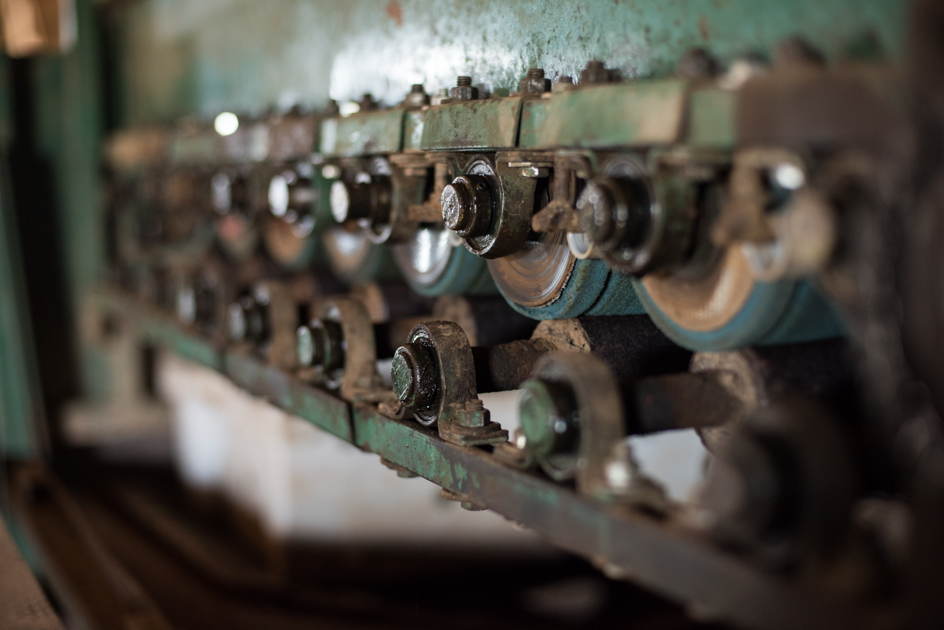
The nearer to the camera, of the circular disc at (534, 270) and the cast iron part at (783, 484), is the cast iron part.
The distance from the camera to the surface at (428, 257) comes out to 1.5 m.
The camera is separated from the metal cap nut at (467, 206) by 1.2 m.
Comparing how far the surface at (841, 362) and the surface at (500, 321) are from the camera, the farther is the surface at (500, 321).
The surface at (446, 367) has a depth from the camera of 1.2 m.
The Euclidean distance from the surface at (446, 367) to the cast iron part at (783, 484) measures 0.4 m.
